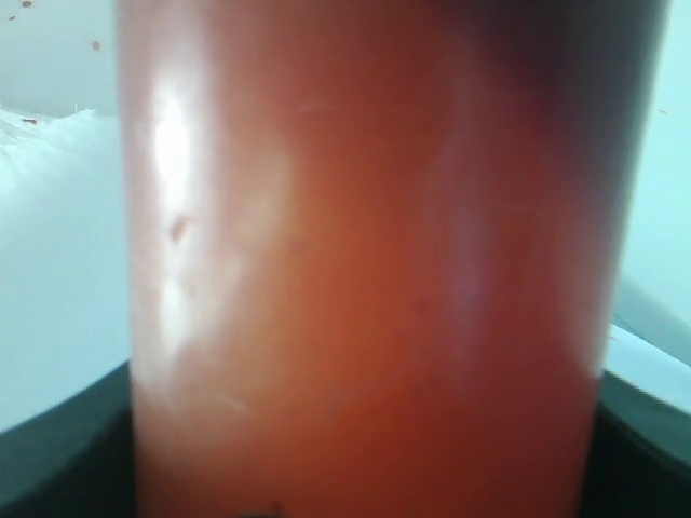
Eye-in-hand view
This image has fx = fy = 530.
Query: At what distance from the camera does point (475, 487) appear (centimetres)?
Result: 7.2 centimetres
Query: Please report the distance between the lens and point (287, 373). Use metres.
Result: 0.067 metres
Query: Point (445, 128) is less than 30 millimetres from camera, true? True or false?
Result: false
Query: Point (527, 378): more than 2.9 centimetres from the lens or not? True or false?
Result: true
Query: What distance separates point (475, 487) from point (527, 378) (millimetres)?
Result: 16 millimetres
